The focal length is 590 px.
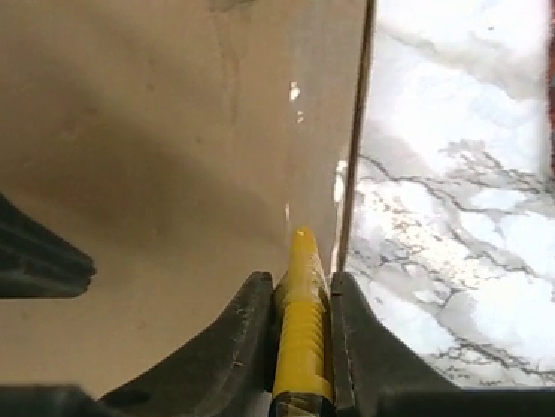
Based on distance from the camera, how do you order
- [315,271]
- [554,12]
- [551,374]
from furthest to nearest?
[551,374]
[554,12]
[315,271]

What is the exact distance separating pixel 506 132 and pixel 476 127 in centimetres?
1.6

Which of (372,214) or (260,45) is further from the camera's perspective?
(372,214)

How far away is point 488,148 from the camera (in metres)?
0.295

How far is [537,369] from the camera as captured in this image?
1.012 feet

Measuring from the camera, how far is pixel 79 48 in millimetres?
226

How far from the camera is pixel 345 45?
22.5cm

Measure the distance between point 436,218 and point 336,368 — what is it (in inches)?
8.81

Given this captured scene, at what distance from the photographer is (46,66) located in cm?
22.6

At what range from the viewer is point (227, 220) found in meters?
0.232

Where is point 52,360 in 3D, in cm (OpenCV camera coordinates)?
(-8.3, 5.6, 22.3)

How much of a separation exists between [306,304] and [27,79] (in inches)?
6.27

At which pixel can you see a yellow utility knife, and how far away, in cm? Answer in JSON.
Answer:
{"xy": [299, 325], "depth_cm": 11.2}

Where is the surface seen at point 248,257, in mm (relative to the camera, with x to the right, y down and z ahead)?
(-11, 19, 233)

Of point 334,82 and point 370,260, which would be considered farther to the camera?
point 370,260

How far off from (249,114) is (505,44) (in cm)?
14.9

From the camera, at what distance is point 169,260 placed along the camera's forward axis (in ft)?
0.764

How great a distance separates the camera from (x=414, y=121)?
29.3cm
